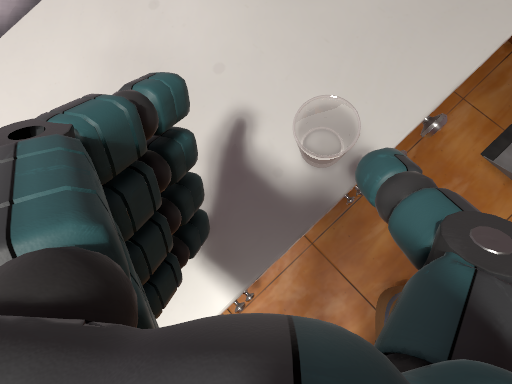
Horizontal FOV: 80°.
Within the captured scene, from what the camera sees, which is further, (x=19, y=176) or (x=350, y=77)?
(x=350, y=77)

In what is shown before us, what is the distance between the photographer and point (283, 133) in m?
0.30

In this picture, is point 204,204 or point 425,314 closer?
point 425,314

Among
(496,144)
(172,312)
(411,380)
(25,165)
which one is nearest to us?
(411,380)

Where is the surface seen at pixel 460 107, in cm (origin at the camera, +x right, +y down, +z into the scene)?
(75.0, -31.0, 111.2)

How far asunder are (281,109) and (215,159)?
82 mm

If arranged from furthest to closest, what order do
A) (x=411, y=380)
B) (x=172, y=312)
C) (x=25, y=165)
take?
1. (x=172, y=312)
2. (x=25, y=165)
3. (x=411, y=380)

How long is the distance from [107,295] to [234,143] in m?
0.26

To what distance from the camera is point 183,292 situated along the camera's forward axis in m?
0.28

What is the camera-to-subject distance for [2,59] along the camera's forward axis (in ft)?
1.19

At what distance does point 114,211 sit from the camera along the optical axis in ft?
0.38

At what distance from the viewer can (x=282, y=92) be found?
304 mm

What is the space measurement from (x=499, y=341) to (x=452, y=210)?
5.3 cm

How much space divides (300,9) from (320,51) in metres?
0.05

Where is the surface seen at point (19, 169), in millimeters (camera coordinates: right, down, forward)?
(-55, -5, 70)

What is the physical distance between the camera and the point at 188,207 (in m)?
0.17

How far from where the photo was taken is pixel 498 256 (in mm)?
98

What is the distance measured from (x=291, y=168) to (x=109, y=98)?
0.650 ft

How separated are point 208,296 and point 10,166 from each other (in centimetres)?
23.1

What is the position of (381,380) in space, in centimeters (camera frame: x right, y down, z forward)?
(1.2, 1.9, 3.0)

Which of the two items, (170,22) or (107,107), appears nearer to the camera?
(107,107)

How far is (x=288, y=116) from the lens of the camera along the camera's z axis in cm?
29.9

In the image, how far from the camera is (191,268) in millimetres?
285
